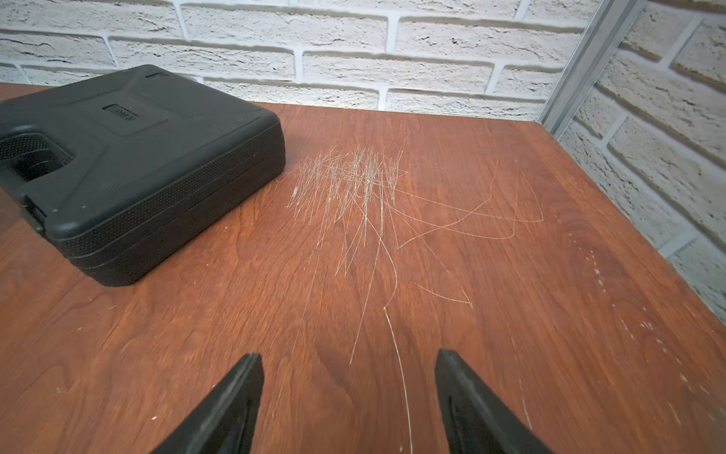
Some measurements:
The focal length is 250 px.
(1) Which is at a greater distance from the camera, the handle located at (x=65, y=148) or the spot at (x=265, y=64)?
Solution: The spot at (x=265, y=64).
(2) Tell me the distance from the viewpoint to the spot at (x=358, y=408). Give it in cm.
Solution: 14.8 centimetres.
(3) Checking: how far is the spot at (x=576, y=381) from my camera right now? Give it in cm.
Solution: 16.2 centimetres.
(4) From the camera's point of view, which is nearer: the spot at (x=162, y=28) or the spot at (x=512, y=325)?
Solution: The spot at (x=512, y=325).
